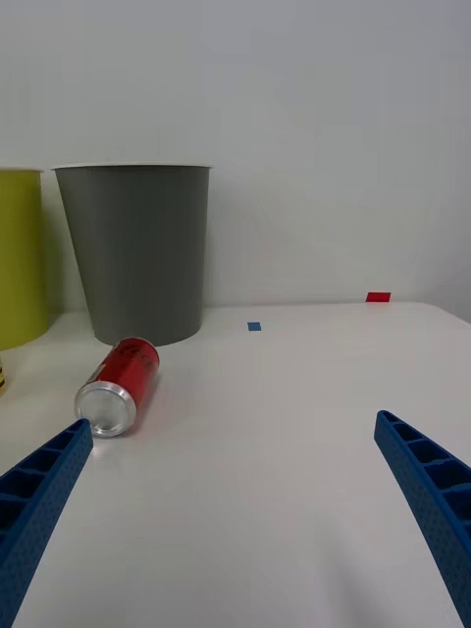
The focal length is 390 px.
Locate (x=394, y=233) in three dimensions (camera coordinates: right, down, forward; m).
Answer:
(0.280, -0.143, 0.667)

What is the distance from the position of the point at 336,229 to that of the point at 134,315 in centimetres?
37.4

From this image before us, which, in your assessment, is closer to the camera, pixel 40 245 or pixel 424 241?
pixel 40 245

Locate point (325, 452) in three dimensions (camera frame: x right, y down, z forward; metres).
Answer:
(0.074, 0.112, 0.310)

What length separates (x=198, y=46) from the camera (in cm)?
55.1

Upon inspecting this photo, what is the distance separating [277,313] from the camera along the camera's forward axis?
2.130 ft

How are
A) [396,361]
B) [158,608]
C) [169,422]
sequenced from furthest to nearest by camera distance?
1. [396,361]
2. [169,422]
3. [158,608]

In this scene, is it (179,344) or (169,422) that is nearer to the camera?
(169,422)

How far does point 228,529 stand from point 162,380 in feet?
0.696

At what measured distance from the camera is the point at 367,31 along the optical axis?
556 mm

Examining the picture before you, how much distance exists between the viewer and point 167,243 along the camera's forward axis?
0.474 metres

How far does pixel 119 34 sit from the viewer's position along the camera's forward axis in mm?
541

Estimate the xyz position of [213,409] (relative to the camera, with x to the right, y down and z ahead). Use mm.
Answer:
(-20, 91, 371)

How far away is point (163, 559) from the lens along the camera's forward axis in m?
0.221

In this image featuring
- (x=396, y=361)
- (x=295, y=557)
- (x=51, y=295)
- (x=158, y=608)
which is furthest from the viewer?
(x=51, y=295)

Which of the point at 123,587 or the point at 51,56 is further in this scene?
the point at 51,56

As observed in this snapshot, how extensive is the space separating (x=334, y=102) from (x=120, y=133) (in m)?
0.332

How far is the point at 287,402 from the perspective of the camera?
38.2 centimetres

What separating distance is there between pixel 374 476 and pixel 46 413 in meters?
0.296

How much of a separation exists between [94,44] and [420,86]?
489 millimetres

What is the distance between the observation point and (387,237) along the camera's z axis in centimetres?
66.9

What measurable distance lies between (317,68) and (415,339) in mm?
424

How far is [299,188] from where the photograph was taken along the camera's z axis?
63.2 centimetres
